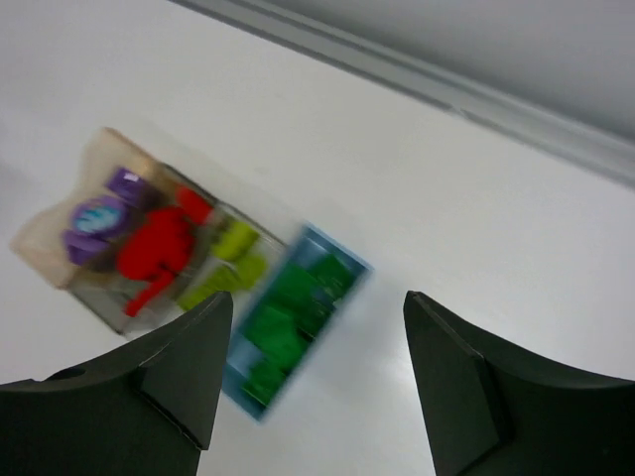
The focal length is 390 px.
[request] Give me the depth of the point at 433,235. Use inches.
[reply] ~16.2 in
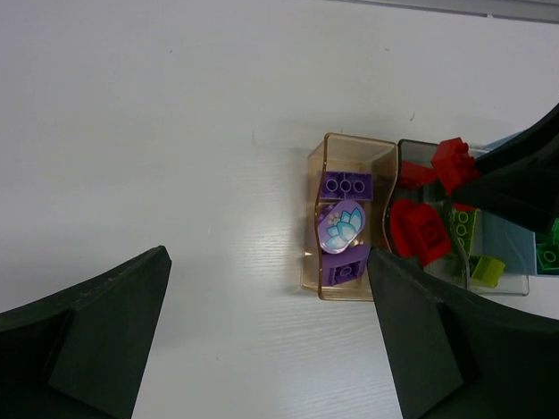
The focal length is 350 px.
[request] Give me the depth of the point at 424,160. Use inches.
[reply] ~15.7 in
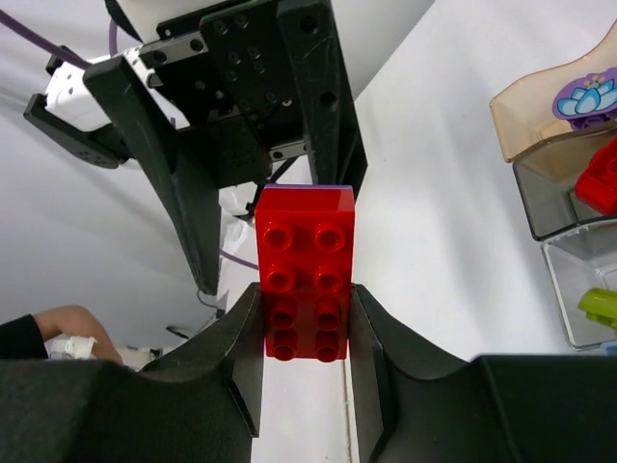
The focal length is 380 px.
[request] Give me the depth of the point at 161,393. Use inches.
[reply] ~1.8 in
